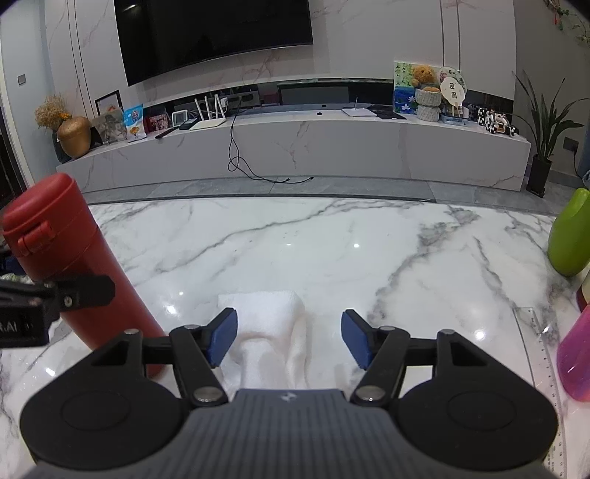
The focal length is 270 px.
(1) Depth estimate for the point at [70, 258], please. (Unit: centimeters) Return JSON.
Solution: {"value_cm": 11.4}
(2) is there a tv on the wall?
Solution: yes, a black one
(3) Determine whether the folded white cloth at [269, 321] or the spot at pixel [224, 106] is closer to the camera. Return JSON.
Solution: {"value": "folded white cloth at [269, 321]"}
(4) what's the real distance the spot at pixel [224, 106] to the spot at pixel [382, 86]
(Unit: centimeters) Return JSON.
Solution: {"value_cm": 86.6}
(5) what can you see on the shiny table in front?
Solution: a red bottle, a white cloth, a clear ruler, and part of some green and pink objects
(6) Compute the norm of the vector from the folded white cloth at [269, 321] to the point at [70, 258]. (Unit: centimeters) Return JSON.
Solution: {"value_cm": 14.6}
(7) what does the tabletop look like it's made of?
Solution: white marble or something similar, with grey veins
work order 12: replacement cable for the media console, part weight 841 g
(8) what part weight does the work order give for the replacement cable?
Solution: the work order gives a part weight of 841 g.
